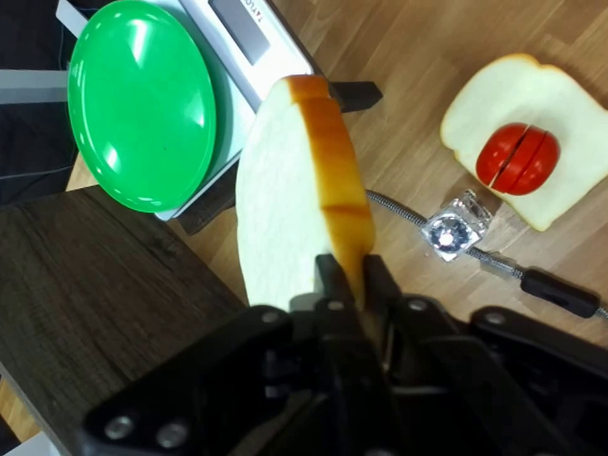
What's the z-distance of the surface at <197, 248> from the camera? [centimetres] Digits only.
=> 66.4
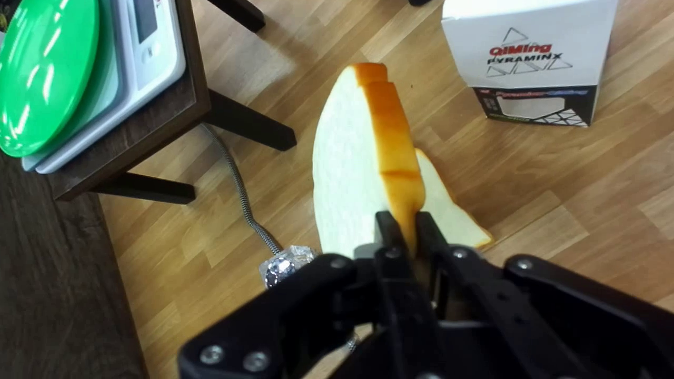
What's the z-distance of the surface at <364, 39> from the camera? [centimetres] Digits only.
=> 39.0
